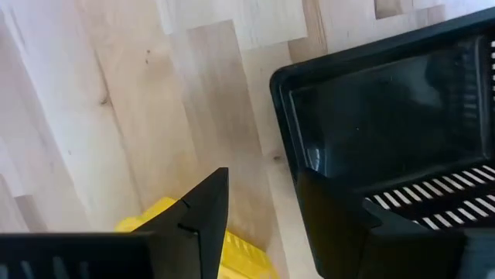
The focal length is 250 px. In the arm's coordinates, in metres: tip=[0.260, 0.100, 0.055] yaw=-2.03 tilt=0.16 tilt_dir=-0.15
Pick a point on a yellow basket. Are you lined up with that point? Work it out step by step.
Yellow basket: pixel (243, 254)
Spot straight below the gripper: (263, 148)
Offset right in the image ~ -0.013 m
Offset up in the image ~ -0.069 m
Image right, in the arm's axes = (cos(yaw), sin(yaw)) = (cos(-2.03), sin(-2.03)) = (-0.443, -0.896)
Image up, in the arm's axes = (-sin(yaw), cos(yaw)) = (0.896, -0.443)
Move = offset right * image right + offset up * image up = -0.013 * (-0.443, -0.896) + (-0.069) * (0.896, -0.443) = (-0.056, 0.042) m
Target = tip + move = (0.260, 0.100) + (-0.056, 0.042) = (0.204, 0.142) m
Length of the move = sqrt((-0.056)**2 + 0.042**2) = 0.070 m
Lined up (within 0.02 m)? 0.070 >= 0.02, so no
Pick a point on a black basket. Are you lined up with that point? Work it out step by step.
Black basket: pixel (385, 105)
Spot straight below the gripper: (263, 148)
Offset right in the image ~ 0.078 m
Offset up in the image ~ 0.029 m
Image right, in the arm's axes = (cos(yaw), sin(yaw)) = (cos(-2.03), sin(-2.03)) = (-0.443, -0.896)
Image up, in the arm's axes = (-sin(yaw), cos(yaw)) = (0.896, -0.443)
Move = offset right * image right + offset up * image up = 0.078 * (-0.443, -0.896) + 0.029 * (0.896, -0.443) = (-0.009, -0.083) m
Target = tip + move = (0.260, 0.100) + (-0.009, -0.083) = (0.251, 0.017) m
Length of the move = sqrt((-0.009)**2 + (-0.083)**2) = 0.083 m
Lined up (within 0.02 m)? 0.083 >= 0.02, so no
